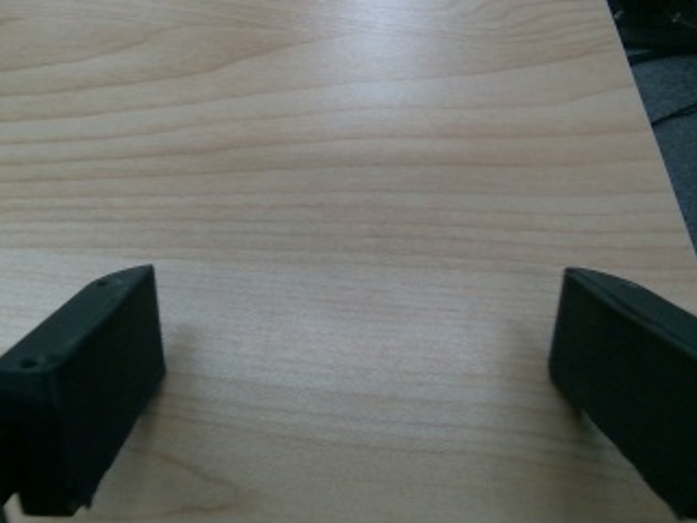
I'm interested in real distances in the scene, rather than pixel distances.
Can you estimate how far the spot at pixel (x=109, y=441) is from the spot at pixel (x=127, y=330)? Reply in plain English.
Answer:
~0.7 inches
whats closer to the camera the spot at pixel (x=663, y=334) or the spot at pixel (x=371, y=408)
Reply in plain English.
Answer:
The nearer one is the spot at pixel (x=663, y=334).
Compare the spot at pixel (x=109, y=441) with the spot at pixel (x=397, y=38): which one is closer to the camera? Reply in plain English.
Answer:
That would be the spot at pixel (x=109, y=441).
